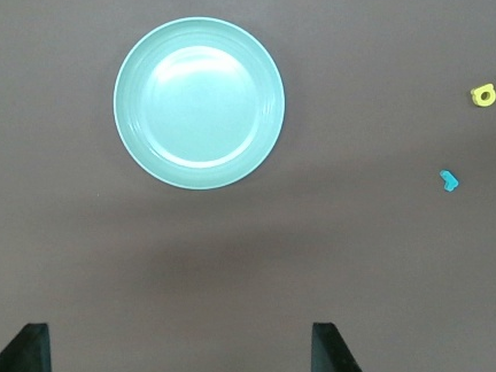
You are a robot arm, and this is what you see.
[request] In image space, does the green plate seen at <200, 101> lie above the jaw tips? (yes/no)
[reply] yes
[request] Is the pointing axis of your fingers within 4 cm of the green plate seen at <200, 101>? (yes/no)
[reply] no
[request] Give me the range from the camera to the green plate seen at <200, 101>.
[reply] 53.1 cm
